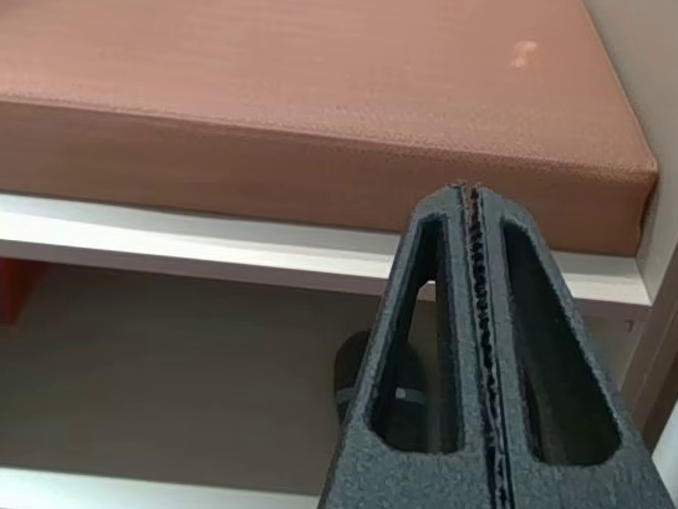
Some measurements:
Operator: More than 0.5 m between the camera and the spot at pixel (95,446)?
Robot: yes
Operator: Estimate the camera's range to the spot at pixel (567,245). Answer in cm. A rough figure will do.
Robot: 63 cm
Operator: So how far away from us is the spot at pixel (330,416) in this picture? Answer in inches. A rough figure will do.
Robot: 37 in
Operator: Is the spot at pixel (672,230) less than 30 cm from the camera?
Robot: no
